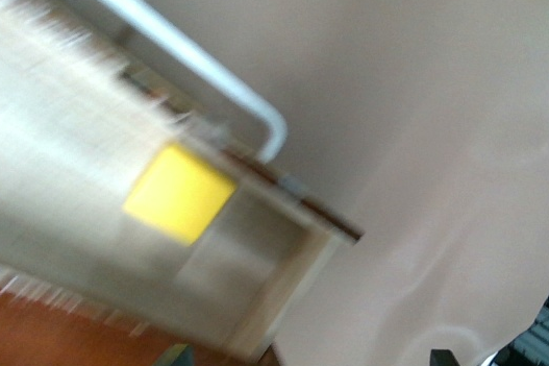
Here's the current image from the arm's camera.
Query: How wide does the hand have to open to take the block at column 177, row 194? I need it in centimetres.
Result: 5.3 cm
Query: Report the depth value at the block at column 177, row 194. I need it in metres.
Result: 0.268 m
